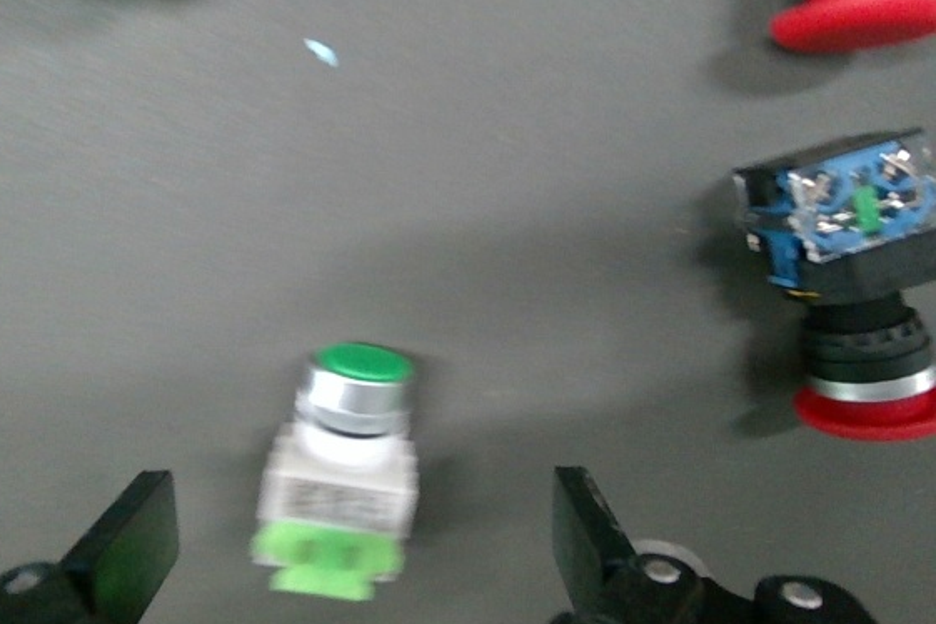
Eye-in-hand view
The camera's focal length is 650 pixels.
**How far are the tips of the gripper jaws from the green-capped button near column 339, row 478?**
1.1 centimeters

